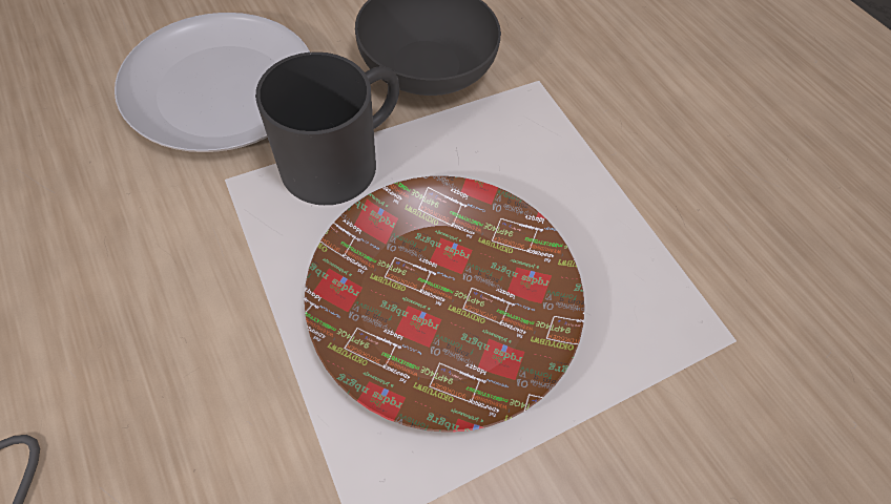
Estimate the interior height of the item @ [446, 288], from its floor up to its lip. 17mm
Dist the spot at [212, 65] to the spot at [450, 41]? 229mm
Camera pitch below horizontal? 61°
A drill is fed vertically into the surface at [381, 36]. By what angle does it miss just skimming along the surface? 53°
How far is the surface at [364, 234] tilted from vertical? 68°
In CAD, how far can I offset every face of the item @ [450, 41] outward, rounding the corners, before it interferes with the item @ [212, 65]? 44mm
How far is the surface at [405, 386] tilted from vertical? 69°
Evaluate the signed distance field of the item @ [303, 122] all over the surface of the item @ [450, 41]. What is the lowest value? 13mm
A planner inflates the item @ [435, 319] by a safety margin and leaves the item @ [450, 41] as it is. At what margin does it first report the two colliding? 84mm
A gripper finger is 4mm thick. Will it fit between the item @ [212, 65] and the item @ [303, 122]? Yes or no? yes
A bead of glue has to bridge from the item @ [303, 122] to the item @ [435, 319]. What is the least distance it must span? 15mm
